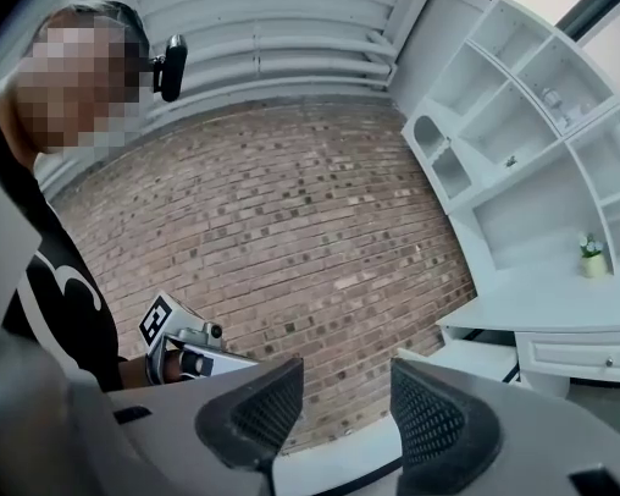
> The surface at (273,109) — depth, in cm? Number only.
118.4
> Estimate how far the surface at (191,358) lies from the surface at (444,249) in the physical scene. In cm, please. Number only.
124.4
> What's the range from the camera to the surface at (191,358), in cm? Number only.
17.2
> What's the spatial distance between the surface at (273,109) and the surface at (332,314), in cm? Number only.
139.2
